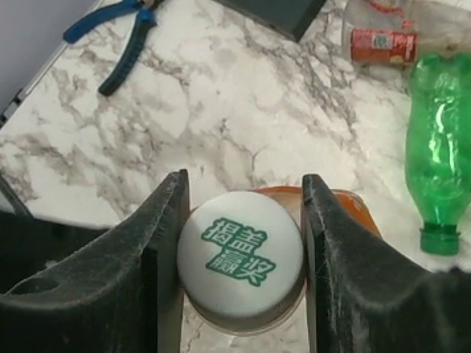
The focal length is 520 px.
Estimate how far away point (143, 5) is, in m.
0.602
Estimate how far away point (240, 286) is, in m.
0.109
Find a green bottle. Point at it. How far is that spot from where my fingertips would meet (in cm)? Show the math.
Where the fingertips would meet: at (252, 186), depth ≈ 14.9 cm
Green bottle: at (446, 85), depth ≈ 40.2 cm
Ahead = object depth - fingertip depth = 40.2 - 14.9 = 25.3 cm
Right of the fingertips ≈ 14.1 cm
Down from the fingertips ≈ -4.6 cm
Total distance = √(ahead² + right² + down²) = √(25.3² + 14.1² + (-4.6)²) = 29.3 cm
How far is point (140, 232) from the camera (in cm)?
10.1
